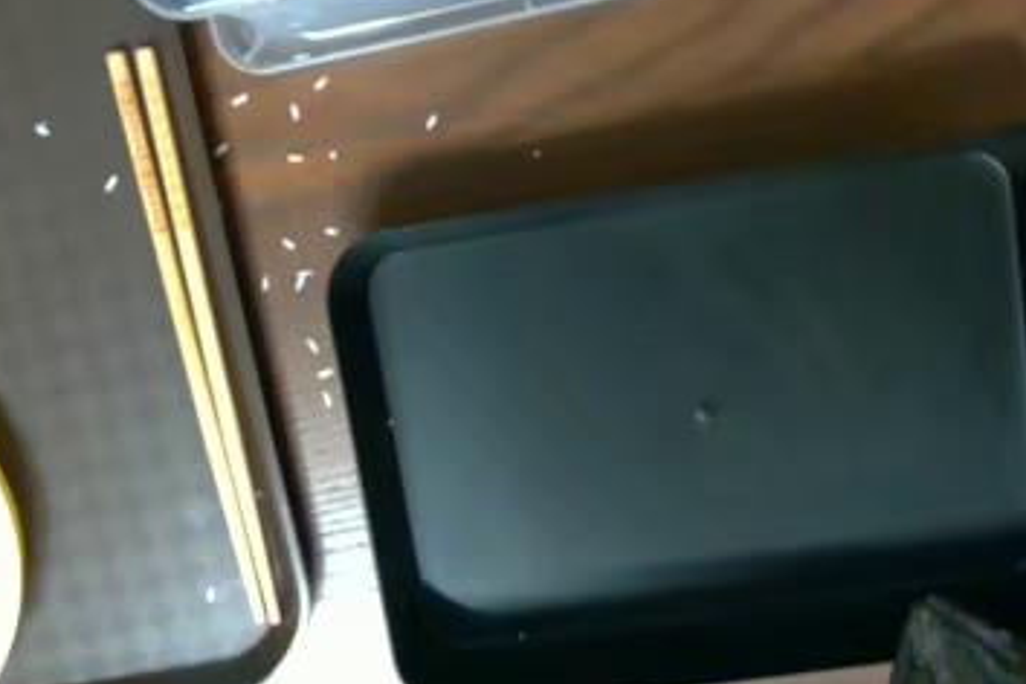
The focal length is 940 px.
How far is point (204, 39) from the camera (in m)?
0.369
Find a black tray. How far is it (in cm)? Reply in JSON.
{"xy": [737, 421], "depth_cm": 37.0}
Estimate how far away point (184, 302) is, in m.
0.380
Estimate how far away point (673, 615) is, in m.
0.383
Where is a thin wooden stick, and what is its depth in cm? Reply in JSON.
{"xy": [114, 59], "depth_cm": 36.9}
